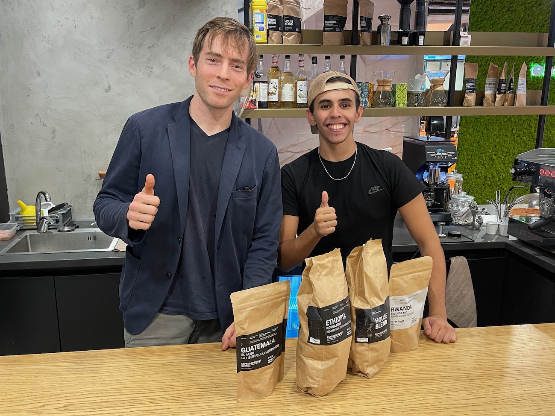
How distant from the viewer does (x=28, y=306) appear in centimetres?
249

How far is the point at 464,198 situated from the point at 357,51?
1186mm

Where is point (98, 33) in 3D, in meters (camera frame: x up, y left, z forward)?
(1.13, 1.17, 3.03)

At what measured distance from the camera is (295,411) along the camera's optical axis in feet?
3.52

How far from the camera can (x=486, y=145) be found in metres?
5.72

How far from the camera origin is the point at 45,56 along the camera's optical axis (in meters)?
3.00

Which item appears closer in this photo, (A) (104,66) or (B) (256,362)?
(B) (256,362)

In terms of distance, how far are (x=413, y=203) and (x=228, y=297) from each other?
81cm

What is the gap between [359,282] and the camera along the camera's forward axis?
1.15 m

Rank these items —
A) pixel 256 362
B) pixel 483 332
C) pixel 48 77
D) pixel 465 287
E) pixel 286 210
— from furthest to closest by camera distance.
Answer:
pixel 48 77 → pixel 465 287 → pixel 286 210 → pixel 483 332 → pixel 256 362

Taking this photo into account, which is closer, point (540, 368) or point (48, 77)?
point (540, 368)

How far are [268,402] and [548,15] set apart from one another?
6.06m

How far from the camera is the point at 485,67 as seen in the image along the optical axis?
5386 millimetres

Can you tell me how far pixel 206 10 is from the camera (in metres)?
3.09

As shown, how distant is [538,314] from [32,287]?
2729 mm

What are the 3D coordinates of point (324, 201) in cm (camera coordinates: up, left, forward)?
(2, -15, 145)

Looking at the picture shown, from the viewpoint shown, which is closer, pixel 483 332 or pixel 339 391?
pixel 339 391

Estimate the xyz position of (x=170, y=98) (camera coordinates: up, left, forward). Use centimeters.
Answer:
(75, 73, 319)

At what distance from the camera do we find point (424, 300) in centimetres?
127

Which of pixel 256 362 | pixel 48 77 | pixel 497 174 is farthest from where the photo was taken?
pixel 497 174

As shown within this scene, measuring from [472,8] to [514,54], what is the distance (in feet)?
8.40

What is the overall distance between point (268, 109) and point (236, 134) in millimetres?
1371

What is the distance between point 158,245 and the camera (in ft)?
5.06
